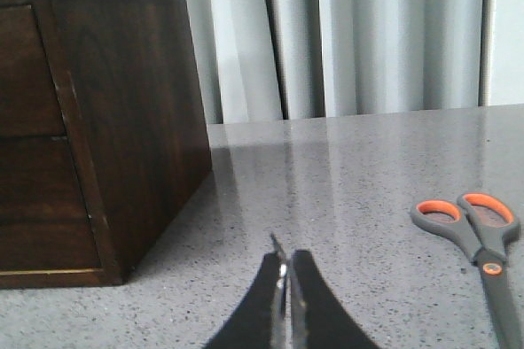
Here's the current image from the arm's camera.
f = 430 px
Query: Would someone who claims the drawer near (30, 112) lies right of the image centre be mistaken?
Result: Yes.
Query: If we cropped this photo down to only its left half, would the scissors near (481, 240) still be in it?
Result: No.
